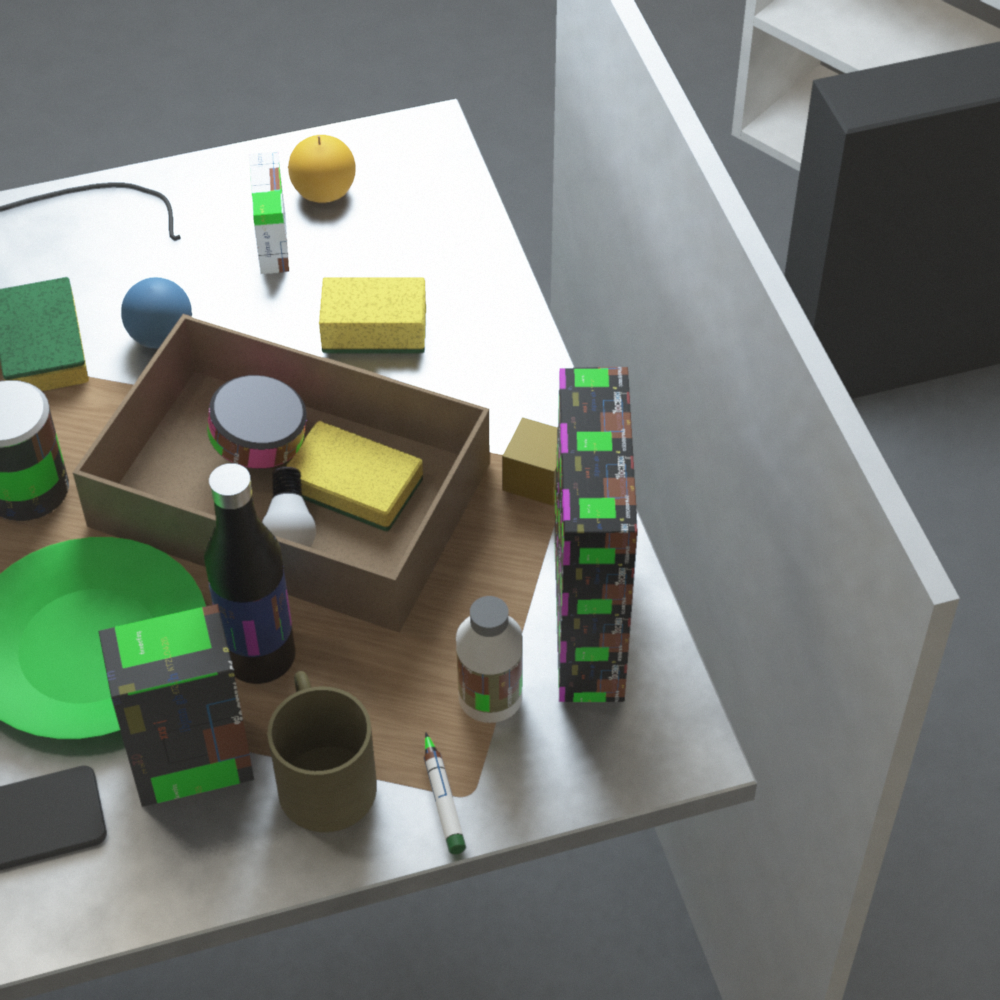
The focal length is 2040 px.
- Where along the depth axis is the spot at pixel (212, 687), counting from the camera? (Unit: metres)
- 1.51 meters
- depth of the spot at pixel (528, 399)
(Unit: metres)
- 1.87 meters
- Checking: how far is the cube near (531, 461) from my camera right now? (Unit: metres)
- 1.76 meters
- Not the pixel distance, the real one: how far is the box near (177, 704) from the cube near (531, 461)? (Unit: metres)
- 0.41 meters
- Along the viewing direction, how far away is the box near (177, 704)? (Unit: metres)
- 1.51 meters
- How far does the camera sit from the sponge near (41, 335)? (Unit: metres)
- 1.89 meters
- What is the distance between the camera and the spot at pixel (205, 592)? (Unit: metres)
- 1.74 meters
